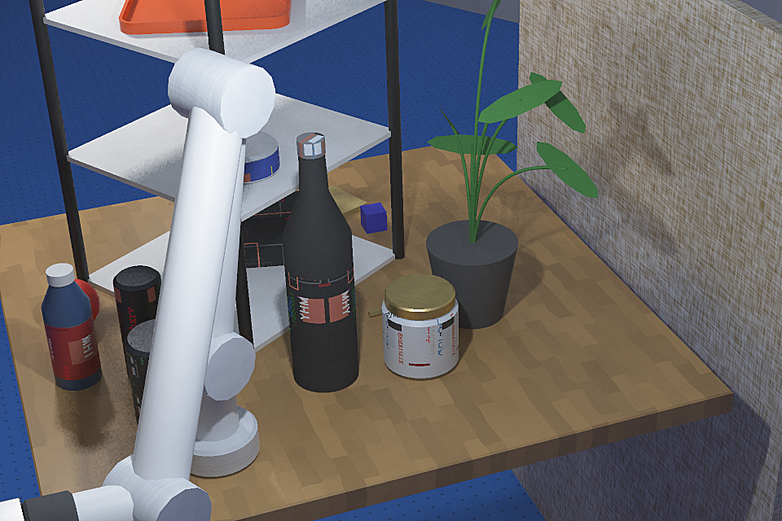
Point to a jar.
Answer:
(420, 326)

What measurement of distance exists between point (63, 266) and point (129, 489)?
0.392m

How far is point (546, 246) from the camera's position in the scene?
179.7 cm

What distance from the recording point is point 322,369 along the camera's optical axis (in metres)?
1.508

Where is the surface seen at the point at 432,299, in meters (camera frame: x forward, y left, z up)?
(1.509, -0.046, -0.044)

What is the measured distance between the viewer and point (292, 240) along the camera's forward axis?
1.439 metres

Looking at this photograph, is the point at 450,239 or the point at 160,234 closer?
the point at 450,239

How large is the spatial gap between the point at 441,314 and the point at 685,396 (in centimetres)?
28.8

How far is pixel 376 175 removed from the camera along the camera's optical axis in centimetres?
199.3

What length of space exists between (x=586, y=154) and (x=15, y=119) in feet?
8.024

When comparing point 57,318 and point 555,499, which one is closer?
point 57,318

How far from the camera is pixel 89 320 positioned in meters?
1.517

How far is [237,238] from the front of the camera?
1.317 meters

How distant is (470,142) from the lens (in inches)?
63.58

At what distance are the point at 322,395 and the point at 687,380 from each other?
415 mm

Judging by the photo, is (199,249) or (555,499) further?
(555,499)

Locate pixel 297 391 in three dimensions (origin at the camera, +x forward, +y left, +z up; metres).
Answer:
(1.529, 0.106, -0.149)

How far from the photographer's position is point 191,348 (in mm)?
1209
